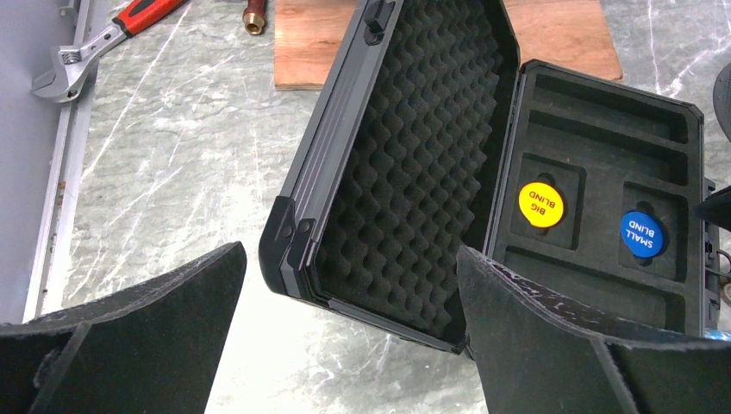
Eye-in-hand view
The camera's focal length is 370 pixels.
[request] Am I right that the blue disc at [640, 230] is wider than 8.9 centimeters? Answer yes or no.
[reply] No
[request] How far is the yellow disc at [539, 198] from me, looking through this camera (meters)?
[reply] The yellow disc at [539, 198] sits about 0.385 meters away.
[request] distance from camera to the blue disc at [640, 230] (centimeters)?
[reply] Maybe 38.0 centimeters.
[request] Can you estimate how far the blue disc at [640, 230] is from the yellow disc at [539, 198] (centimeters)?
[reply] About 10.9 centimeters.
